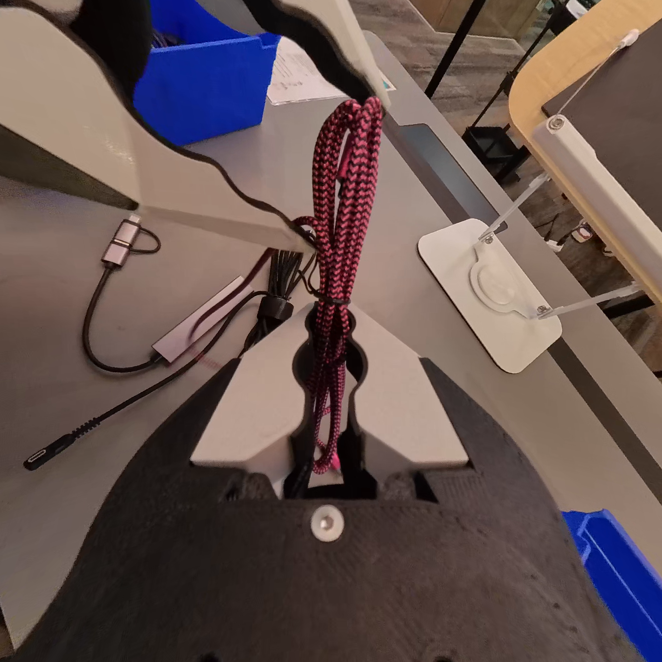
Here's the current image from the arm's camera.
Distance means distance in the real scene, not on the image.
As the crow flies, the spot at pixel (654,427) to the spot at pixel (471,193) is 45.6cm.
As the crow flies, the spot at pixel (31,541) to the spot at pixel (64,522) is 1.8cm.
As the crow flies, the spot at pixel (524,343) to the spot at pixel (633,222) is 19.2cm.
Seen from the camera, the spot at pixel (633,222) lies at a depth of 22.9cm.
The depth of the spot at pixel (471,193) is 48.8cm.
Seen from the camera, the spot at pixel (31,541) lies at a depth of 18.3cm.
